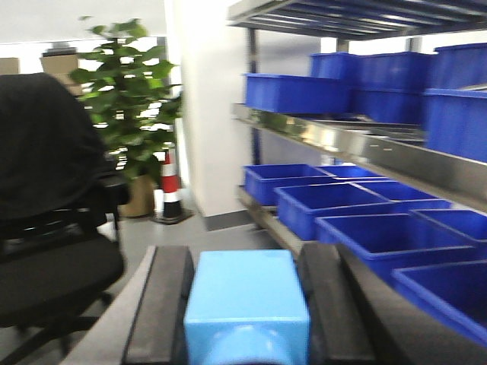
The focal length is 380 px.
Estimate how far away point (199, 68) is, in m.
2.208
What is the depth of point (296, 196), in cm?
190.0
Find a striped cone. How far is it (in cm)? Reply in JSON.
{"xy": [175, 213], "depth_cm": 269.5}
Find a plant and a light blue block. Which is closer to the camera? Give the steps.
Plant: at (134, 110), depth ≈ 258.6 cm
Light blue block: at (247, 315), depth ≈ 8.5 cm
Comparison: 8.5 < 258.6
Closer to the camera: light blue block
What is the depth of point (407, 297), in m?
1.019
